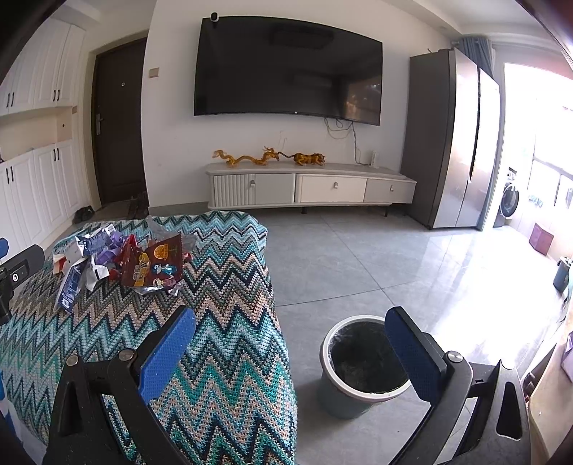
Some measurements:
In this photo, of the grey fridge at x=452, y=143 and the covered table at x=214, y=323, the more distant one is the grey fridge.
The distance from the camera to the grey bin at x=362, y=366 comes out to 0.544 m.
The camera sees the surface at x=473, y=250 at a depth of 1.423 m.
As the crow flies, the covered table at x=214, y=323 to the grey fridge at x=452, y=143 is 1.989 m.
The camera sees the surface at x=206, y=130 at a depth of 1.522 m.
